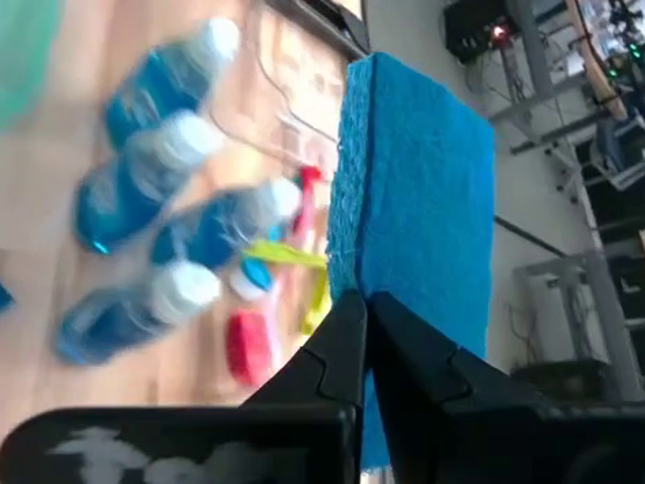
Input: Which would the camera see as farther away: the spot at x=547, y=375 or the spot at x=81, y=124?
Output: The spot at x=547, y=375.
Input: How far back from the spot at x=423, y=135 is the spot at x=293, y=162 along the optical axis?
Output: Approximately 0.431 m.
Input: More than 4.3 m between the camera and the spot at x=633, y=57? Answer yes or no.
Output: No.
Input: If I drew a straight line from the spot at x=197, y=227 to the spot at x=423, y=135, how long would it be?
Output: Approximately 0.252 m.
